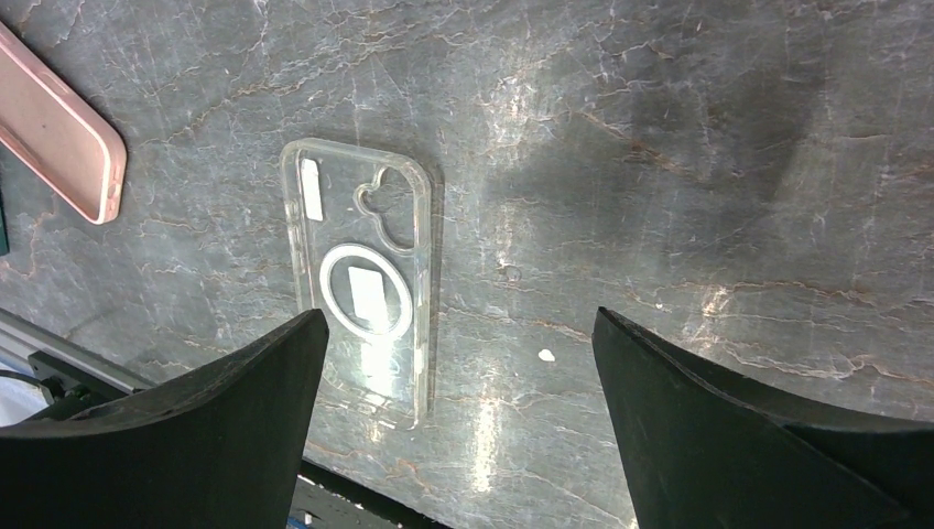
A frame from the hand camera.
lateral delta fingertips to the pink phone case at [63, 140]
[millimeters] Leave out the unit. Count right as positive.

-252

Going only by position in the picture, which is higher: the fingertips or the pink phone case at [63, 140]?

the pink phone case at [63, 140]

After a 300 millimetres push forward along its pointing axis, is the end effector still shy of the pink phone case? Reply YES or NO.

NO

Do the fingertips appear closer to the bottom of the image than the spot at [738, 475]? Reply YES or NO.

NO

